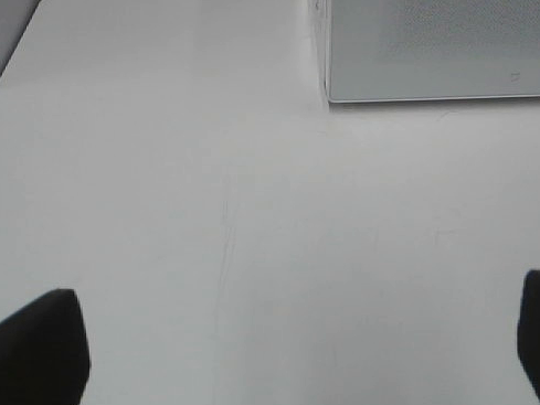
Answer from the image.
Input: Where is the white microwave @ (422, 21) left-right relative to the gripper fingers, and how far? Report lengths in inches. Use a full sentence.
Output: The left/right gap between the gripper fingers and the white microwave @ (422, 21) measures 4.0 in right.
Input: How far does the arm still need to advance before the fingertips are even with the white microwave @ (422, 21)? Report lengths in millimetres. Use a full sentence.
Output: To be level with the white microwave @ (422, 21), the gripper must still advance 366 mm.
